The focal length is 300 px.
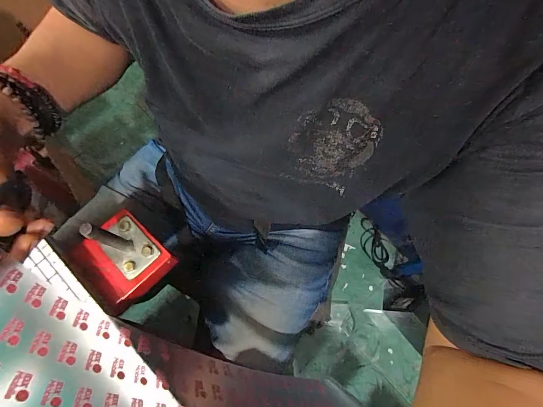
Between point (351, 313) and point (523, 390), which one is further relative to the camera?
point (351, 313)

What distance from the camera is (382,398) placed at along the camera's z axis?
1.022m

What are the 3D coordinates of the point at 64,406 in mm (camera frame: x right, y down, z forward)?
(-135, 132, 195)

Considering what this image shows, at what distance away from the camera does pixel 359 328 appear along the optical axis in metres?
1.104

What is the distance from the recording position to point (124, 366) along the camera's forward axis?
245 mm

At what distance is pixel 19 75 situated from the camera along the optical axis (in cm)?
28.5

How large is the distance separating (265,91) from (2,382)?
251 millimetres

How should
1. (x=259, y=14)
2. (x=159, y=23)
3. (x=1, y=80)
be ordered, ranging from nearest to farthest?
1. (x=259, y=14)
2. (x=159, y=23)
3. (x=1, y=80)

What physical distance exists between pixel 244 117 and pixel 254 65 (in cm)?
6.8

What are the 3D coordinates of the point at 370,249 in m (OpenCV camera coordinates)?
(0.397, 0.184, 1.202)

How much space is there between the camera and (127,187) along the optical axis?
1.563 ft

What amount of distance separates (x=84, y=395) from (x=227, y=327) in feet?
0.986

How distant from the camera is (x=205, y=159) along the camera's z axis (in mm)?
366

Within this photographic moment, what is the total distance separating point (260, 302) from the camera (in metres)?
0.478

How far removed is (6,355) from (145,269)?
129 mm

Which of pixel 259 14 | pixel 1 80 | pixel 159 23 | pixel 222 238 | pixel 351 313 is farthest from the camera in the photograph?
pixel 351 313

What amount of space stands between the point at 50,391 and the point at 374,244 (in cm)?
116.2

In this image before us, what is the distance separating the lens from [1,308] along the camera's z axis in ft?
0.654

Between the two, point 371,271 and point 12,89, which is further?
point 371,271

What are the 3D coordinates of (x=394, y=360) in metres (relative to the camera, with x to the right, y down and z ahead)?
(0.449, 0.571, 1.090)

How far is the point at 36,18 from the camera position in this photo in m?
1.253

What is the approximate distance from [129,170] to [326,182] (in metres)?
0.343
